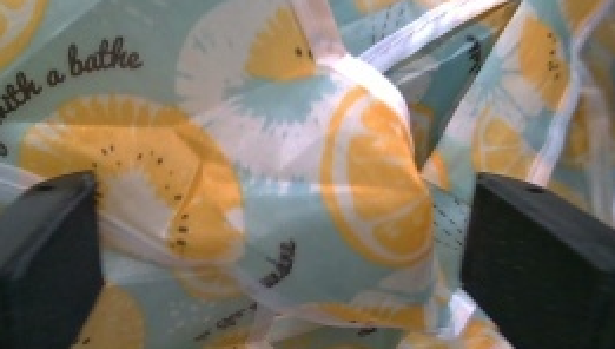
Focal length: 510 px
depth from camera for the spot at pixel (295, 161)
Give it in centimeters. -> 9.9
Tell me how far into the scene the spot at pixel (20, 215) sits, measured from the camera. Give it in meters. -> 0.069
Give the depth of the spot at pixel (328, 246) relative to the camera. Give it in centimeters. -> 10.0
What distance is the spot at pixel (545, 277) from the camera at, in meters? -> 0.083
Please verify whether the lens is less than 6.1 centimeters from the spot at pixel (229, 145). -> No
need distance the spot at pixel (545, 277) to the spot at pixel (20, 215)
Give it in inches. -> 3.1
